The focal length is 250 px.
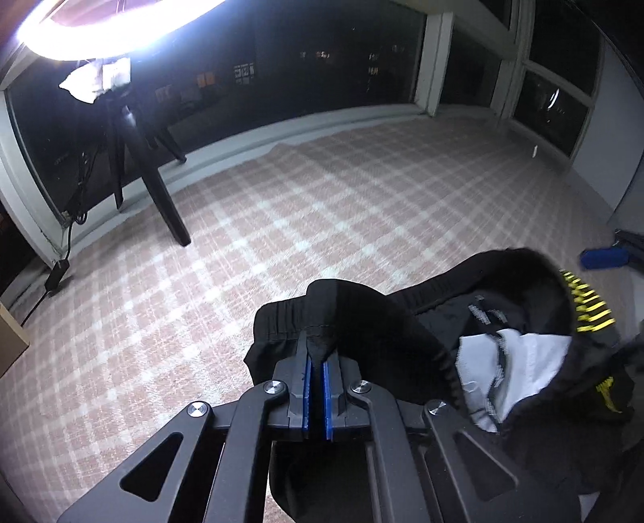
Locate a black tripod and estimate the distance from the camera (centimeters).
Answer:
[161,180], 21.4 centimeters

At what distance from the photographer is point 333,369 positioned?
0.088 m

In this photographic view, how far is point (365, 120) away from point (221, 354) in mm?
518

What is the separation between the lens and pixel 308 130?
1.372 feet

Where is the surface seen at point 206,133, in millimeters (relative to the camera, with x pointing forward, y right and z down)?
(337, -186, -231)

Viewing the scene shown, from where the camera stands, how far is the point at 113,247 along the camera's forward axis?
25.2 centimetres

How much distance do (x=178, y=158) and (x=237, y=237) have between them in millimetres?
212

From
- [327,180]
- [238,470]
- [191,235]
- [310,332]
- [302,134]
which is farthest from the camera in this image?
[302,134]

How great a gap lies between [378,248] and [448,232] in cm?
10.2

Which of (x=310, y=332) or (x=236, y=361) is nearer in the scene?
(x=310, y=332)

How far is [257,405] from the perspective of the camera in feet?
0.214

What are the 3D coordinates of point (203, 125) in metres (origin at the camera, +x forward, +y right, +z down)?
(0.323, -0.187, -0.239)

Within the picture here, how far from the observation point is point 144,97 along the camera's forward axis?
0.216 meters

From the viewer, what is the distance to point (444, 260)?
24.7cm

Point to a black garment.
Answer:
(402, 322)

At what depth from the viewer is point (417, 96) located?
519mm

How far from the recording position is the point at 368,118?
46.9 cm

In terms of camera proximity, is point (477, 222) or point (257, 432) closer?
point (257, 432)

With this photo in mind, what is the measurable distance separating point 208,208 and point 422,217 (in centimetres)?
27.3

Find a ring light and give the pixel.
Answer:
[101,32]
